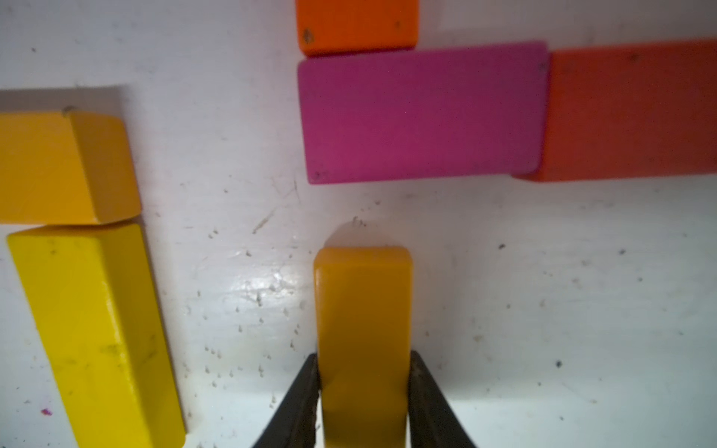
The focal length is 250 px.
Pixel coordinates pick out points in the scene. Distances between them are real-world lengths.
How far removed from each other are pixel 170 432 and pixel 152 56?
4.89 inches

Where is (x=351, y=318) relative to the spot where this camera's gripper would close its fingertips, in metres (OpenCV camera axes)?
(-0.002, -0.024, -0.019)

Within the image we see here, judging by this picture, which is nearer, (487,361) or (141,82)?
(141,82)

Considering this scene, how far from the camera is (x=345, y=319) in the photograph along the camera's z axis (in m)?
0.08

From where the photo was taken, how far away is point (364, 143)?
64mm

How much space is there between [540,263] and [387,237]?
0.05 meters

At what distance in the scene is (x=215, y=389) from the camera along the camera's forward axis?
102mm

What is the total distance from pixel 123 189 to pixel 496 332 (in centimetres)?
13.2

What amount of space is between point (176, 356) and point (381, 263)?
0.297 feet

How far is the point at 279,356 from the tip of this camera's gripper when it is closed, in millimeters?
31

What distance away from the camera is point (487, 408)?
0.10 metres

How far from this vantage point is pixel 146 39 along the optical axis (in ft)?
0.23

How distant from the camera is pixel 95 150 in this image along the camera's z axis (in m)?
0.07

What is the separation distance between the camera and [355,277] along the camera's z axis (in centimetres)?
7.4

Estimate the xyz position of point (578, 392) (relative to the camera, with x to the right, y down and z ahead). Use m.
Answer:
(0.084, 0.060, 0.096)

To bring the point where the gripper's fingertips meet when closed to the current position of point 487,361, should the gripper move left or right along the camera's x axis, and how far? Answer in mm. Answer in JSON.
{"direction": "right", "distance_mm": 48}

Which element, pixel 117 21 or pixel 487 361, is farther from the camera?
pixel 487 361

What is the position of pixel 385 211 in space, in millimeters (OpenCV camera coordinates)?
(9, -3, 82)

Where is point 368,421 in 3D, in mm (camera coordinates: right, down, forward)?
(4, 62, 83)

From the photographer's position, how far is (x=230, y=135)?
0.08 m

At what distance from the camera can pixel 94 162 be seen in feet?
0.23

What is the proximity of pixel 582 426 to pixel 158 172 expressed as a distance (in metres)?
0.18

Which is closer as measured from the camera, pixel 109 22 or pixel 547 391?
pixel 109 22

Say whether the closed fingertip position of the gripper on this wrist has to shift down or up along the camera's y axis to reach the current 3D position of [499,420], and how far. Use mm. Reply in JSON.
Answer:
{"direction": "down", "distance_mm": 23}

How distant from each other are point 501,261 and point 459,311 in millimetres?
22
